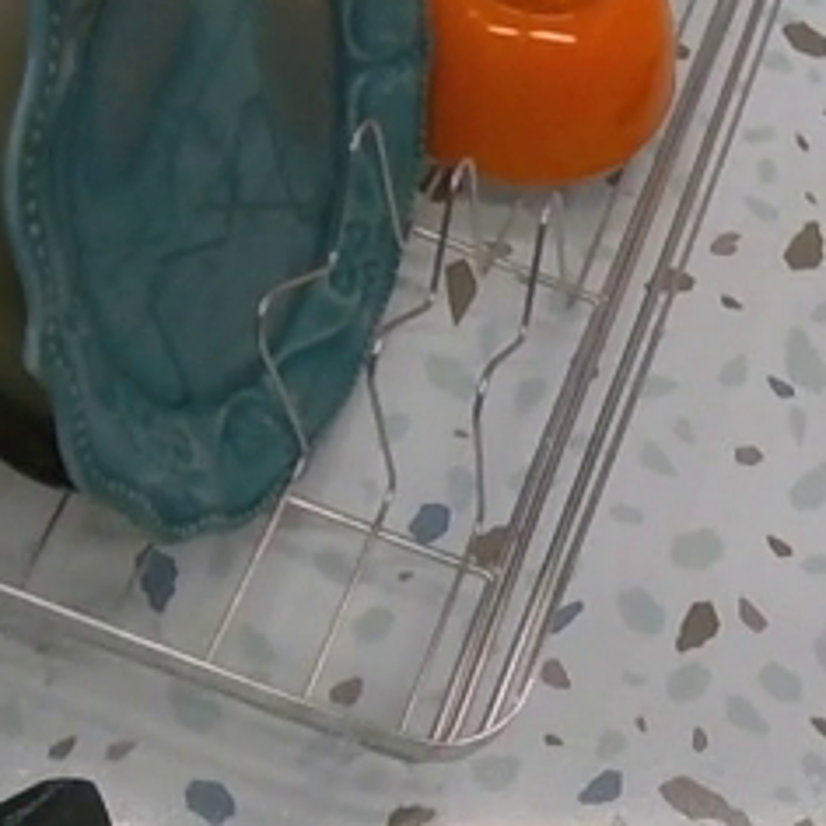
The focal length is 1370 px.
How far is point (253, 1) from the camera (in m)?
0.35
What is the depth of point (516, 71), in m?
0.44
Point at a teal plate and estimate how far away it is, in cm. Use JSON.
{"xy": [211, 127], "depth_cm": 35.0}
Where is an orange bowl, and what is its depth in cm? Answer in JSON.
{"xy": [547, 19], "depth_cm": 43.7}
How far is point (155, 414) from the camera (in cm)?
35.7
